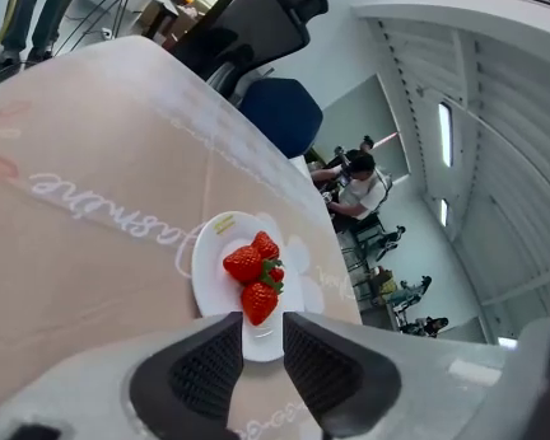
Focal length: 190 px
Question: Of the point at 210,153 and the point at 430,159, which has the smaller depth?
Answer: the point at 210,153

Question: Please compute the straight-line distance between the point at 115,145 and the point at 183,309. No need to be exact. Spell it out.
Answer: fifteen centimetres

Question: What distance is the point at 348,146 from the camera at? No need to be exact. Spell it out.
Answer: four hundred twenty-eight centimetres

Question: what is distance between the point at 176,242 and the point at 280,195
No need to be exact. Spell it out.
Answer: twenty-four centimetres

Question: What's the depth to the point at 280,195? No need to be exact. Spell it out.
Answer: thirty-six centimetres

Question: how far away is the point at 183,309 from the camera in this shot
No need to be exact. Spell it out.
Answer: twelve centimetres

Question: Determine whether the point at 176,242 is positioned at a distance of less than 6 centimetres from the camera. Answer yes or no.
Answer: no

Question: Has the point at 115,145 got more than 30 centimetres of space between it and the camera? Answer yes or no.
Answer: no

